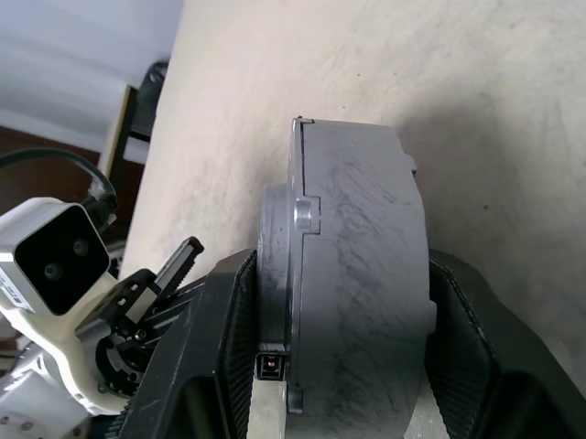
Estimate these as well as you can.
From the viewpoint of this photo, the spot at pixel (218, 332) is 6.4 centimetres away.
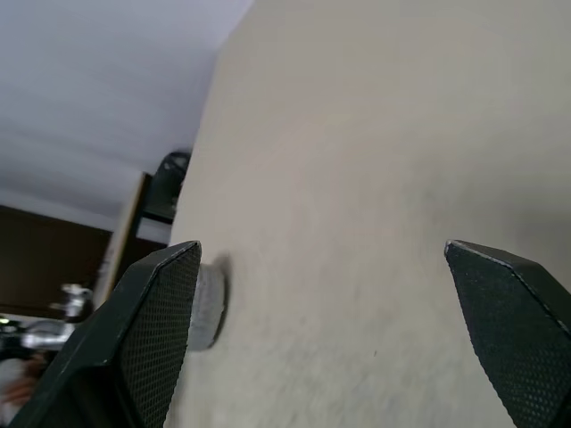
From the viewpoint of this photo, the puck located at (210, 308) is 34.7 centimetres away.
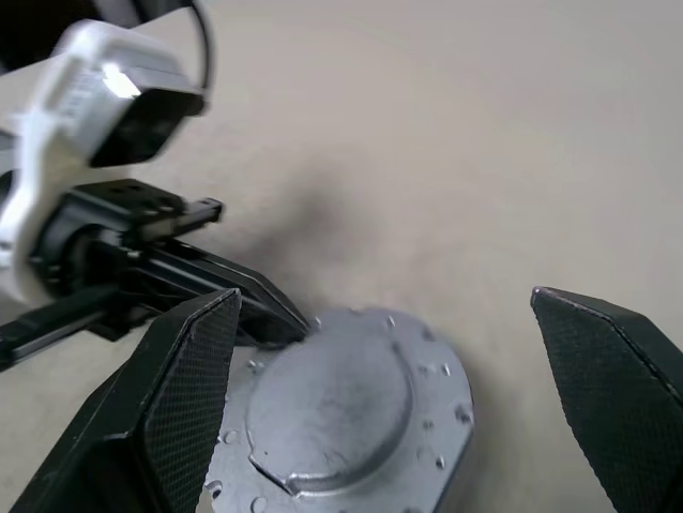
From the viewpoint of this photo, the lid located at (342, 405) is 13.8 centimetres away.
